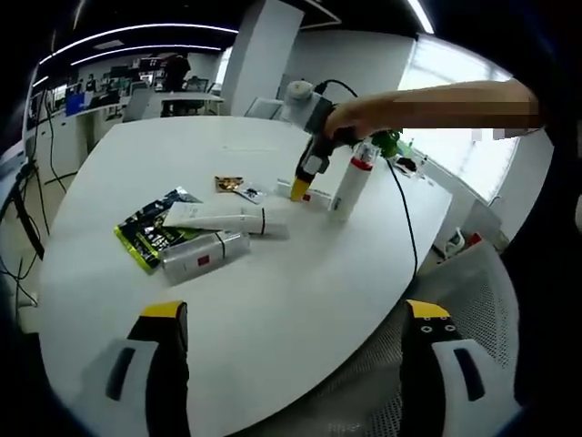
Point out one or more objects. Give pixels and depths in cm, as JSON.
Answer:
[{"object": "red-capped bottle", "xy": [350, 182], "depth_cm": 35.4}, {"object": "white table", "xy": [300, 282], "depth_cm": 24.8}]

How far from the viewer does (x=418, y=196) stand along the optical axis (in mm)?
802

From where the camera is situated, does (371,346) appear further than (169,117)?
No

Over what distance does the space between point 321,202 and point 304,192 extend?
70 millimetres

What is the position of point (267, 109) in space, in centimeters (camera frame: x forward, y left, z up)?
(129.5, 21.2, 82.7)

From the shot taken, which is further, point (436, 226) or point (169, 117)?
point (169, 117)

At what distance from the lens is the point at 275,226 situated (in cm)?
29.5

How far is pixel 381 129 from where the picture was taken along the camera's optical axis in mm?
248

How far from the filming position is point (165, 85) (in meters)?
2.39

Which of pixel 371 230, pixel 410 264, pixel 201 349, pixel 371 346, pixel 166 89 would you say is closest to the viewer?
pixel 201 349

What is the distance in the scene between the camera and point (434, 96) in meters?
0.18

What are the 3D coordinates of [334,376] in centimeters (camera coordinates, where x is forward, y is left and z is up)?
(15.8, -4.3, -17.8)

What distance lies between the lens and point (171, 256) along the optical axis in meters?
0.18

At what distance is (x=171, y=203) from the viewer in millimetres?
282

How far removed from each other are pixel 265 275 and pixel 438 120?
330 millimetres

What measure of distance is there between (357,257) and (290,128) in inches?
38.23

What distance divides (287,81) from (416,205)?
12.068 ft

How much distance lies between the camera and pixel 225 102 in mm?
2488
